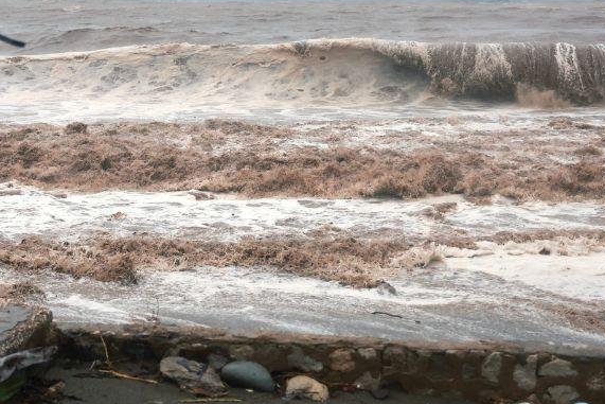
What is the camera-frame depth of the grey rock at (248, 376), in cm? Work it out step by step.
Edge pixels: (219, 370), (276, 383)
Actual size across the line of sight ≈ 35.2 cm
Size in pixels = √((276 - 219)² + (383 - 370)²) = 58 px
Focal length ≈ 980 px
Distance from the camera = focal length · actual size / size in pixels = 980 · 35.2 / 58 = 594.8 cm
